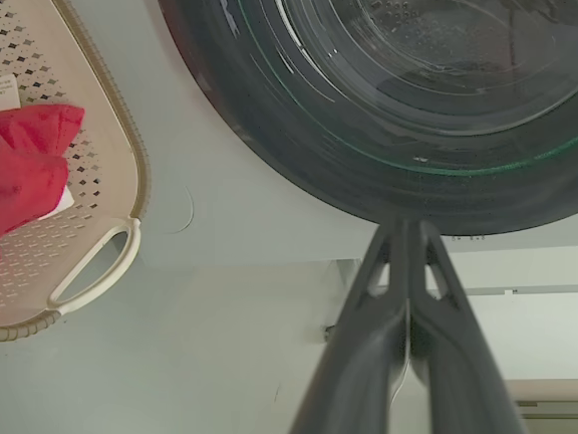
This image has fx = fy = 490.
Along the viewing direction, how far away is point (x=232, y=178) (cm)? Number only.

52.5

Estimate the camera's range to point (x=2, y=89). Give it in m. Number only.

0.456

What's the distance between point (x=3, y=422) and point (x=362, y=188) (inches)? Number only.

15.3

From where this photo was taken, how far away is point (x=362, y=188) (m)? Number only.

0.437

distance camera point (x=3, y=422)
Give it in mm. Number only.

534

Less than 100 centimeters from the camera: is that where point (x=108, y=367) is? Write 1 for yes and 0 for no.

1

